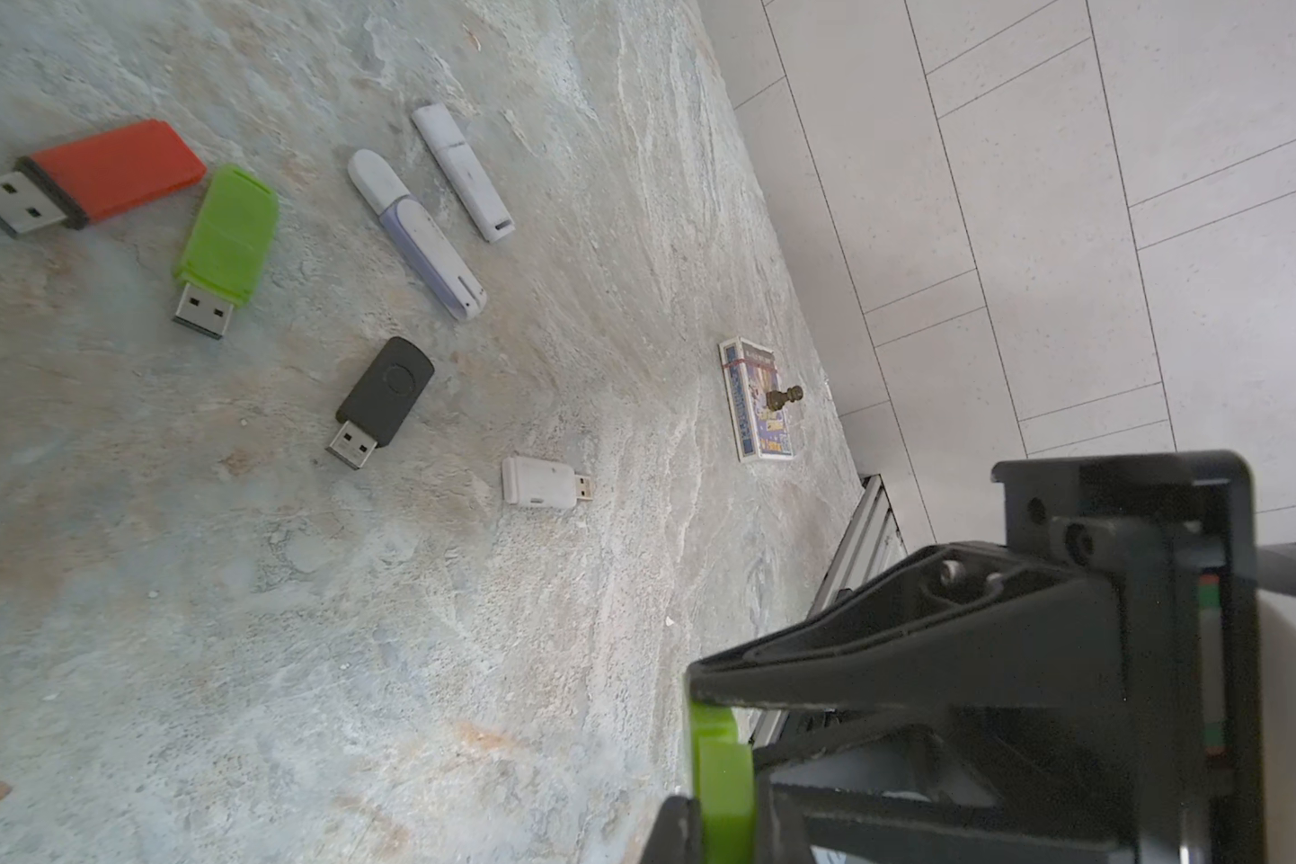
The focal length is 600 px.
Q1. Give an estimate of the overall length of the green usb drive at 229,241. Report lengths in inches. A rough figure will do.
A1. Around 2 in, longest side.

Q2. Estimate the camera's range to the green usb drive at 229,241. Report lengths in inches. A rough figure will do.
A2. The green usb drive at 229,241 sits about 7 in away.

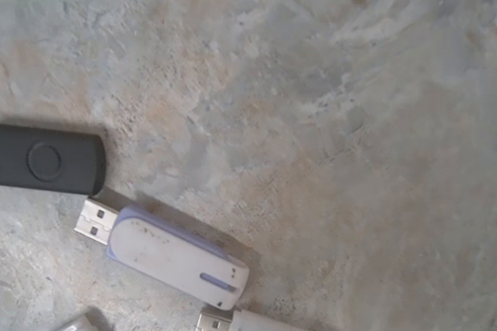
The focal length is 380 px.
Q3. Estimate the camera's range to the white usb drive at 156,247. Report lengths in inches. A rough figure will do.
A3. The white usb drive at 156,247 sits about 5 in away.

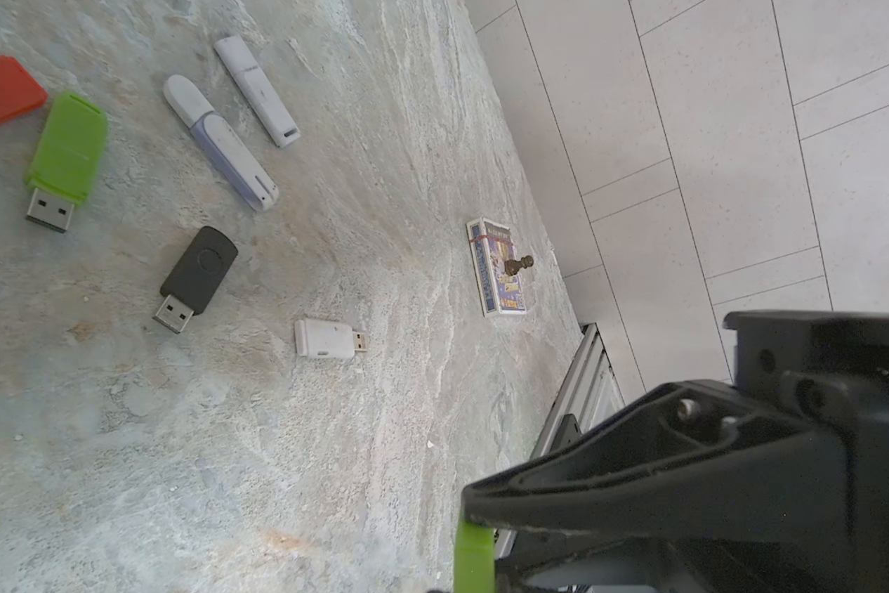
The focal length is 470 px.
Q4. Estimate the camera's range to the green usb drive. Report lengths in inches. A rough figure will do.
A4. The green usb drive sits about 7 in away.

